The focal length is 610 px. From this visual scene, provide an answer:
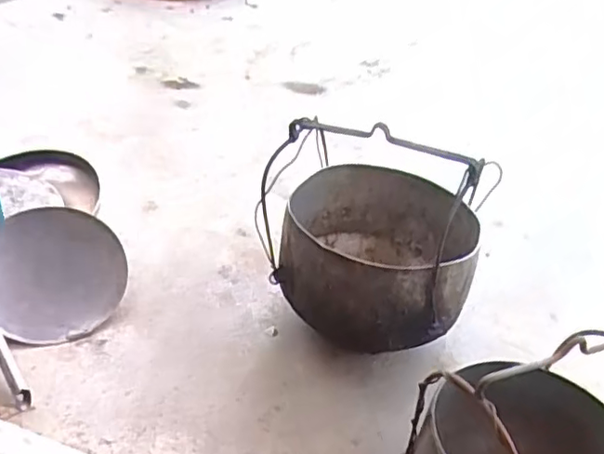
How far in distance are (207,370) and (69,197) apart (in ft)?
1.441

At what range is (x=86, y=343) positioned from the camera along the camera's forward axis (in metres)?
0.882

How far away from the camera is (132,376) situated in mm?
846

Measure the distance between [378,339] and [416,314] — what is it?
74 millimetres

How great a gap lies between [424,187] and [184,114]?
2.851 ft

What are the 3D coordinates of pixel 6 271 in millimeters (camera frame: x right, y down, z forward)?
(-473, 71, 976)

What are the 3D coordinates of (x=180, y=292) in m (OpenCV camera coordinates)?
(-0.203, 0.110, 1.019)

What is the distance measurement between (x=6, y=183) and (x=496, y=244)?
96.9cm

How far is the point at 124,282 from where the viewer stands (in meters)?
0.957

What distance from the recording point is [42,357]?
85.6 centimetres

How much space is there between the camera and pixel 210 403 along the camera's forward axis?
807mm

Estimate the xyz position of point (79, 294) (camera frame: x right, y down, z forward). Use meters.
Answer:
(-0.350, 0.106, 0.956)

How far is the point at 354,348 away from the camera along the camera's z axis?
907 millimetres

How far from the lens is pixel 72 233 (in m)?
0.982

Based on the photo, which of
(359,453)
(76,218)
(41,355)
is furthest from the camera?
(76,218)

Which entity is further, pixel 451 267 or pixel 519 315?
pixel 519 315

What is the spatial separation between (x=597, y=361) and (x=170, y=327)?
2.131 ft

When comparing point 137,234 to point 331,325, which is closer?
point 331,325

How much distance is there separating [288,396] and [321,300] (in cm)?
14.1

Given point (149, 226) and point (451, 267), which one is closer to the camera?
point (451, 267)

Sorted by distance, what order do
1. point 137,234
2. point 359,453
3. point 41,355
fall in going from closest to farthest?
point 359,453 → point 41,355 → point 137,234

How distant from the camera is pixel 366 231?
1.164 meters

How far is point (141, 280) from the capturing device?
104.7 cm
